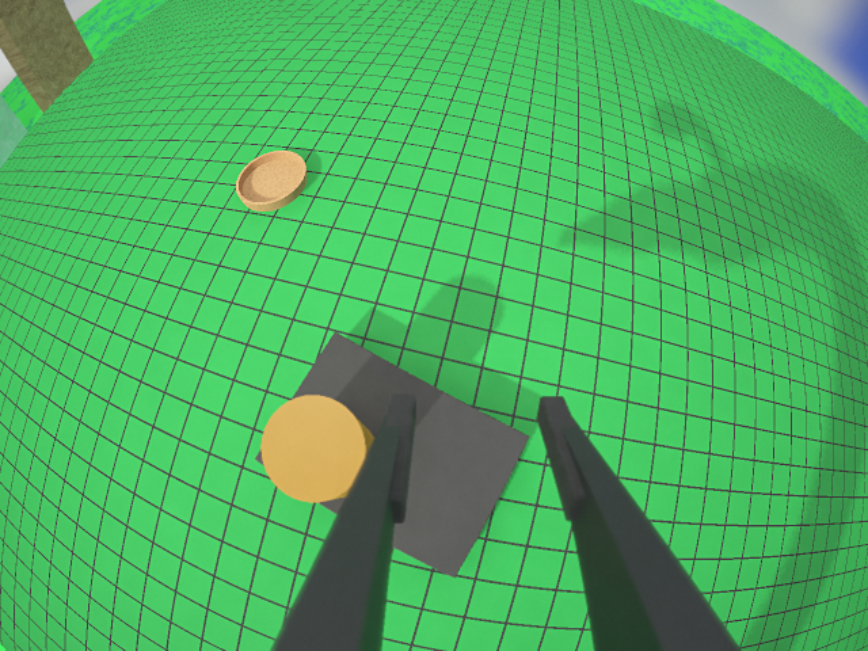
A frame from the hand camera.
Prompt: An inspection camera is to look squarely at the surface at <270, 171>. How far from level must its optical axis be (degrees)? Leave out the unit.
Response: 90

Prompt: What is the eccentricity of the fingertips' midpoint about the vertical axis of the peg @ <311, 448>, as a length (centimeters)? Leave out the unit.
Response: 5.4

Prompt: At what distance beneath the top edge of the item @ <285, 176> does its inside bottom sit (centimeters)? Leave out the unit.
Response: 0.7

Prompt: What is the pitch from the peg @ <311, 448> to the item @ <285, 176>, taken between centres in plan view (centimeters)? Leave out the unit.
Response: 19.0

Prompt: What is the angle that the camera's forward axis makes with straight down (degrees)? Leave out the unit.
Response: 22

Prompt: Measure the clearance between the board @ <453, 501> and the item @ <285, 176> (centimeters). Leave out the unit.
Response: 10.6

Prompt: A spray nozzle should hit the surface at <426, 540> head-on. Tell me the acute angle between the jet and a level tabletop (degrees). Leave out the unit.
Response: 90

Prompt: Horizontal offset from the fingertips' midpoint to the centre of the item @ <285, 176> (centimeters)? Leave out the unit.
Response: 20.6

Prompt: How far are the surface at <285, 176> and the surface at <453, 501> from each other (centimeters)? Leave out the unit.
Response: 23.0

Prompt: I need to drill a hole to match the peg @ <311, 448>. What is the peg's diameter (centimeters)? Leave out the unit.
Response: 3.8

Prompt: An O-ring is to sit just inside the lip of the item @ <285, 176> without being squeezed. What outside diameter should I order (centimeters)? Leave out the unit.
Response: 4.7

